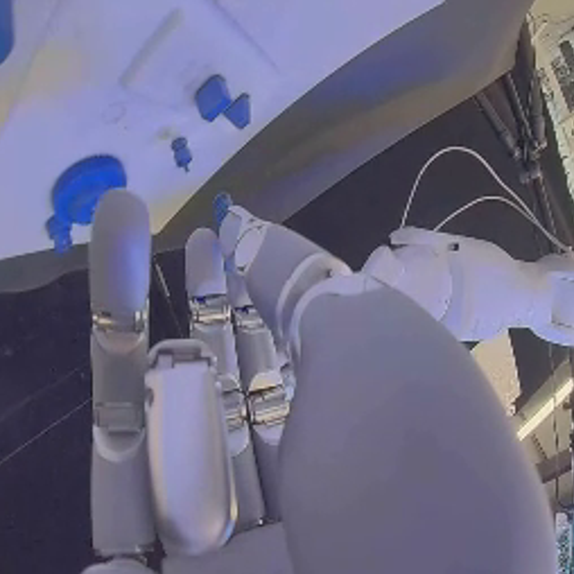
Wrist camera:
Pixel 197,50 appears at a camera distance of 0.172 meters.
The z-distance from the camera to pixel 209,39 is 0.168 meters.
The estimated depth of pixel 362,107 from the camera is 0.391 meters.
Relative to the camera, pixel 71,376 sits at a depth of 0.665 meters.
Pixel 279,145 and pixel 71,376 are 0.688 meters apart.
